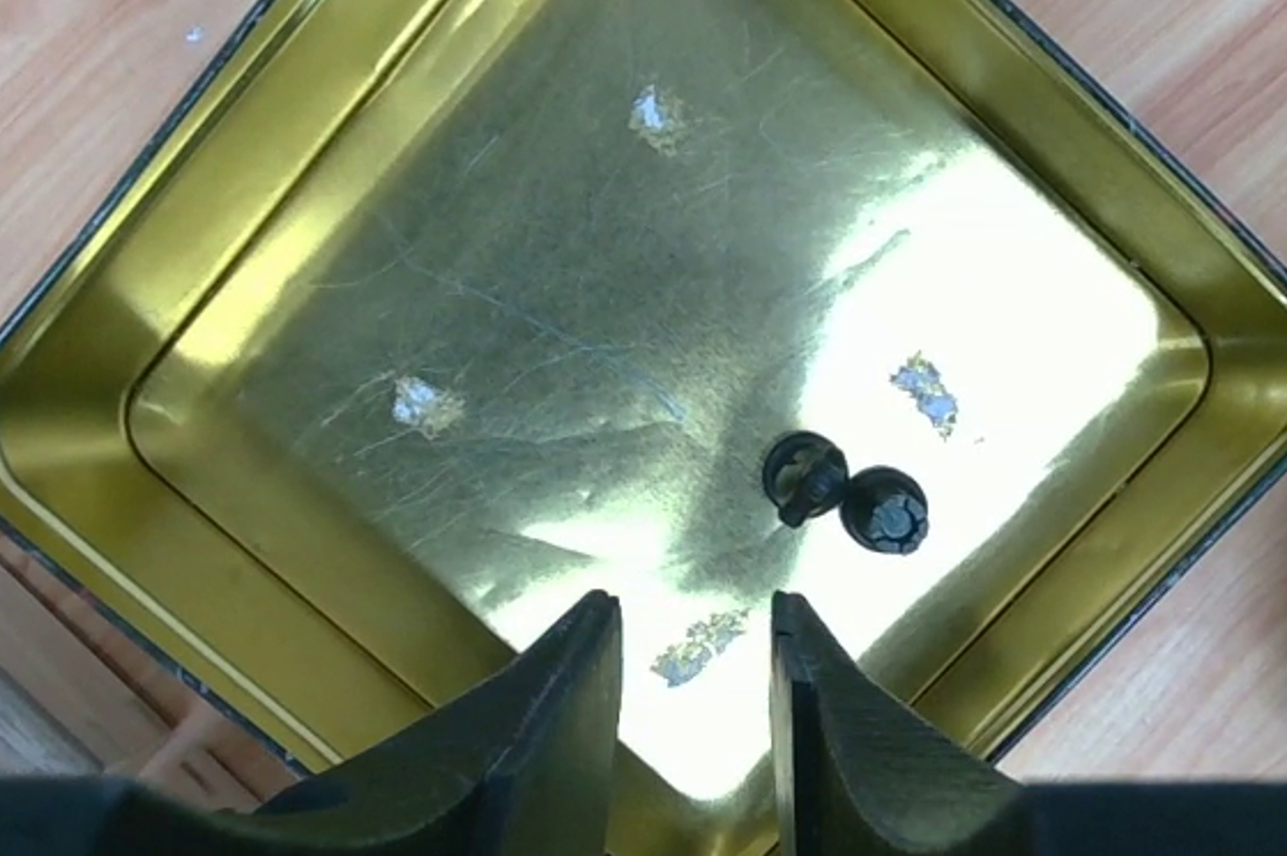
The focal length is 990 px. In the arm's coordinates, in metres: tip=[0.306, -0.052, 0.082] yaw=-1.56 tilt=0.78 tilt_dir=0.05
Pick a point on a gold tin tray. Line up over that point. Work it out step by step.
Gold tin tray: pixel (576, 215)
Going straight down, the gripper lands at: (720, 556)
Gap right in the picture ≈ -0.029 m
Gap up in the picture ≈ 0.071 m
Picture right, in the arm's axes = (cos(yaw), sin(yaw)) = (cos(-1.56), sin(-1.56)) = (0.011, -1.000)
Picture up, in the arm's axes = (-sin(yaw), cos(yaw)) = (1.000, 0.011)
Move = gap right * picture right + gap up * picture up = -0.029 * (0.011, -1.000) + 0.071 * (1.000, 0.011) = (0.071, 0.030) m
New position = tip + move = (0.306, -0.052) + (0.071, 0.030) = (0.377, -0.022) m
Length of the move = sqrt(0.071^2 + 0.030^2) = 0.077 m
Lined up to begin with (within 0.02 m)? 0.077 >= 0.02, so no
